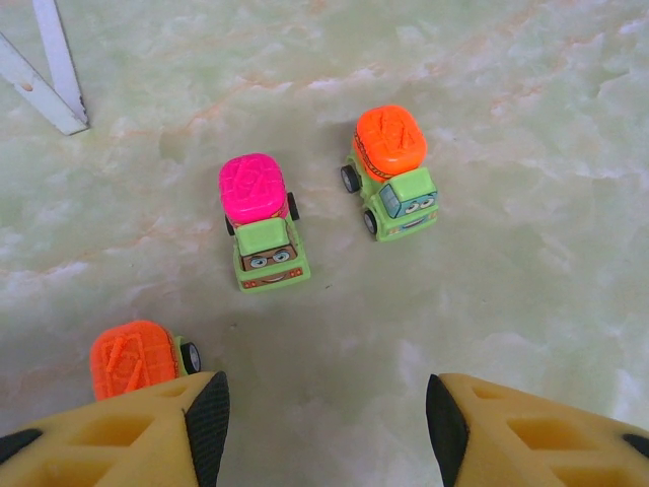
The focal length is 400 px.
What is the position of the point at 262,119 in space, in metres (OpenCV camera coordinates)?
(-0.032, -0.063, 0.203)

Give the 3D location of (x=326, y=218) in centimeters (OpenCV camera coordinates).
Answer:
(0.1, -1.1, 18.5)

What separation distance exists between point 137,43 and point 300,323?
18.0cm

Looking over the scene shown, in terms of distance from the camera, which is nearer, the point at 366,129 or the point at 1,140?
the point at 366,129

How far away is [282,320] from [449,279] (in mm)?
75

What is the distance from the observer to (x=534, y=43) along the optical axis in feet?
0.72

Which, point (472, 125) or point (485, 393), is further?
point (472, 125)

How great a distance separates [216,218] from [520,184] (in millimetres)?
145

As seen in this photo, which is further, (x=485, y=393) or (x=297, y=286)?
(x=297, y=286)

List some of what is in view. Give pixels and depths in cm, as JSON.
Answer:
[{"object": "white shelf leg", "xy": [61, 67], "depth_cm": 21.1}]

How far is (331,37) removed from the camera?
0.725ft

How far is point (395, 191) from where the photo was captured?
15.7cm

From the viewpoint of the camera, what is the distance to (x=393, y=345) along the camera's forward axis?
0.17 meters

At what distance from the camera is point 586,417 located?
2.67 inches

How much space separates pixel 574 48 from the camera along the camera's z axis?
0.22 metres

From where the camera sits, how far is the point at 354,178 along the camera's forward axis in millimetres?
179

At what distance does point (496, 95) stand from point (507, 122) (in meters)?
0.02

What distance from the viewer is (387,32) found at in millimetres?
222
